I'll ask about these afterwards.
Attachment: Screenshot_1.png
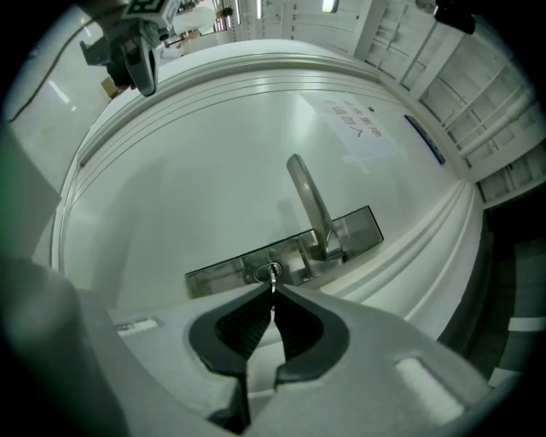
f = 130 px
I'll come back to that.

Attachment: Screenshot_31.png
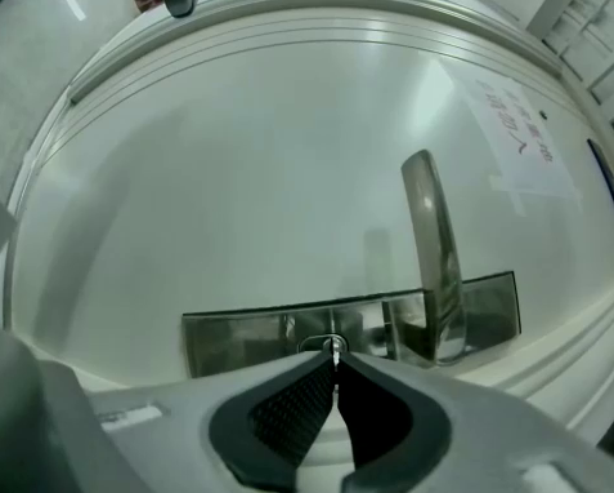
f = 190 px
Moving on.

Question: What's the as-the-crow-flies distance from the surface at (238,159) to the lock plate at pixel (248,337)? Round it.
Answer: The 3D distance between the surface at (238,159) and the lock plate at pixel (248,337) comes to 0.17 metres.

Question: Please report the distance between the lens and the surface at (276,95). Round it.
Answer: The depth of the surface at (276,95) is 0.22 metres.

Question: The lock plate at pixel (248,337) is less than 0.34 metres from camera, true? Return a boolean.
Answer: true

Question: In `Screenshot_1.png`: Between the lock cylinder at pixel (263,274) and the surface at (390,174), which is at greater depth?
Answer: Given the lock cylinder at pixel (263,274) and the surface at (390,174), the farther one from the lens is the surface at (390,174).

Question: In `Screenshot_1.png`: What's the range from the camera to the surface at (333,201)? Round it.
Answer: The camera sees the surface at (333,201) at a depth of 0.21 metres.

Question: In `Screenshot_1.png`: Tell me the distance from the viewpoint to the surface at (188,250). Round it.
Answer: The z-distance from the camera to the surface at (188,250) is 0.18 metres.

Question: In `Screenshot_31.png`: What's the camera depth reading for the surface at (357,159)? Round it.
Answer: The surface at (357,159) has a depth from the camera of 0.18 metres.

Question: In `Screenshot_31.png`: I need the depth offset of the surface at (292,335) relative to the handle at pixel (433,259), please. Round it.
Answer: The camera's distance to the surface at (292,335) is greater than its distance to the handle at pixel (433,259) by 0.05 metres.

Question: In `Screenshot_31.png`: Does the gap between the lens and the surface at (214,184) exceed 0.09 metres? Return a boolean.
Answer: true

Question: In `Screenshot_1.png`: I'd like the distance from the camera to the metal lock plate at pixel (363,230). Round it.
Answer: The camera sees the metal lock plate at pixel (363,230) at a depth of 0.19 metres.

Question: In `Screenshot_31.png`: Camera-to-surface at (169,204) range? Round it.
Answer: The surface at (169,204) lies at roughly 0.19 metres from the camera.

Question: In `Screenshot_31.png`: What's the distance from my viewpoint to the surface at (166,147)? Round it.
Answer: From the look of it, the surface at (166,147) is 0.22 metres from the camera.

